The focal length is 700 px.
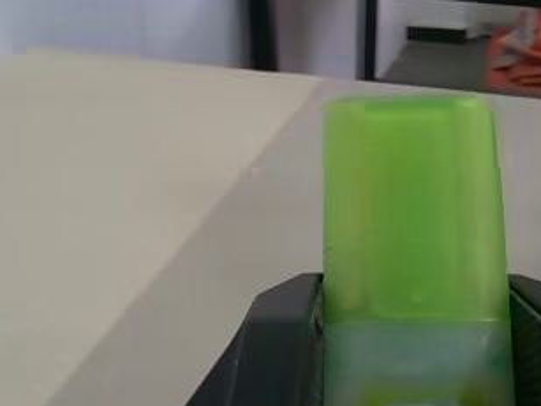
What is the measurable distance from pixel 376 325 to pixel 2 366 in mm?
344

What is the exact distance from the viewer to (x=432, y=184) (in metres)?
0.093

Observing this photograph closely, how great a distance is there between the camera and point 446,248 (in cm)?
8.8

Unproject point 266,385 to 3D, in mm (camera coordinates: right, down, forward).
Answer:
(0, 18, 69)

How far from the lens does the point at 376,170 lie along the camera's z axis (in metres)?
0.095

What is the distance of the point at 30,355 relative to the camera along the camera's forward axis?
391mm

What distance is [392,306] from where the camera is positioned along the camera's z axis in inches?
3.40

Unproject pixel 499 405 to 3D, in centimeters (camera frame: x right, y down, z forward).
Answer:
(2.7, 2.4, 7.9)

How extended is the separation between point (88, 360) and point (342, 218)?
0.320m

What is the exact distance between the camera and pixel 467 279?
8.6 centimetres

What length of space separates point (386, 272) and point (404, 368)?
0.013m

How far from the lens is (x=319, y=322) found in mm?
87

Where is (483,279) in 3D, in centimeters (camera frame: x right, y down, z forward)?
(2.7, 1.0, 8.6)

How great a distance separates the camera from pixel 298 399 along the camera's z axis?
0.066 meters

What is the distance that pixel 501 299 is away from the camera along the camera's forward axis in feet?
0.280
